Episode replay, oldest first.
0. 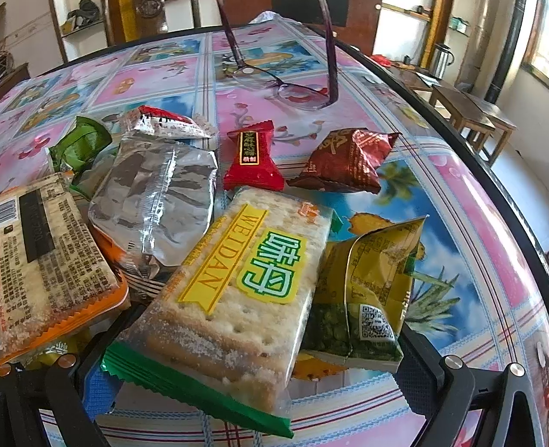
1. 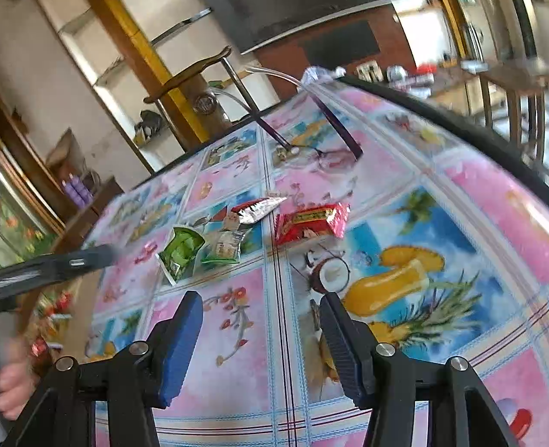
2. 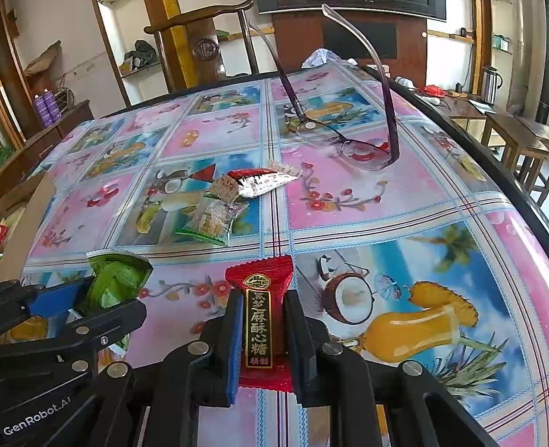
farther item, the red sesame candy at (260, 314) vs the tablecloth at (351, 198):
the tablecloth
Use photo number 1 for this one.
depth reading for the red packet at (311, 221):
21 cm
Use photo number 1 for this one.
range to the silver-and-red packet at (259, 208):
27 cm
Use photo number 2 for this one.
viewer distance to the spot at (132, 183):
27 cm
